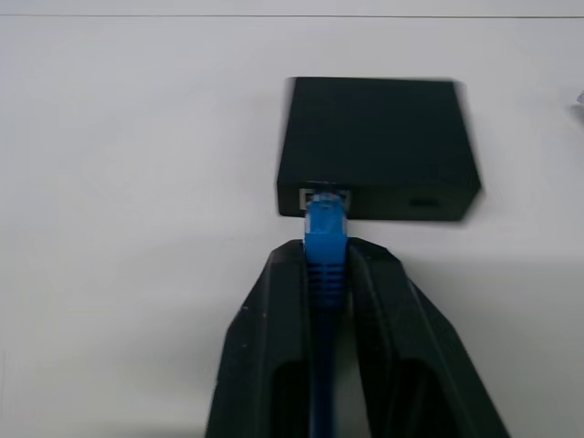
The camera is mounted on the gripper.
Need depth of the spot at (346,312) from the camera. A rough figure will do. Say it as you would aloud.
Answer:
nine centimetres
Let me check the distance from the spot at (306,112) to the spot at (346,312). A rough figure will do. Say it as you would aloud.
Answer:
six centimetres
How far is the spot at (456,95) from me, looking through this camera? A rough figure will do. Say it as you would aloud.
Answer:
eleven centimetres
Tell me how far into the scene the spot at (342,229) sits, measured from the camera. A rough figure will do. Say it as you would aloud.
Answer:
nine centimetres
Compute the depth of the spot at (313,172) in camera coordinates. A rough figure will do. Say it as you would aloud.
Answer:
nine centimetres
